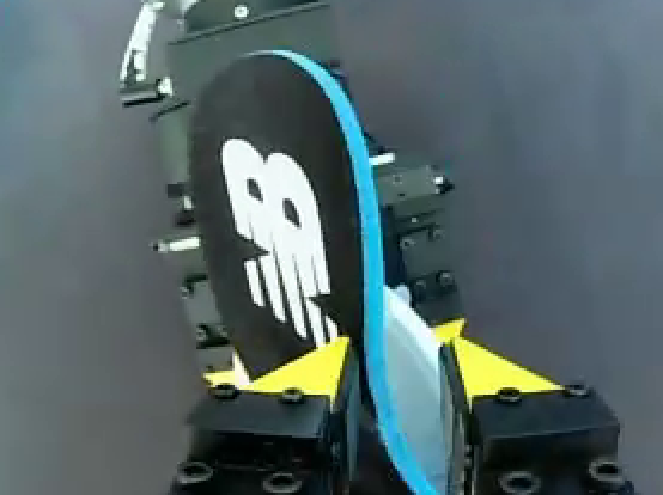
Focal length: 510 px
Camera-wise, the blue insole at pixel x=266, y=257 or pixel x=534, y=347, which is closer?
The blue insole at pixel x=266, y=257.
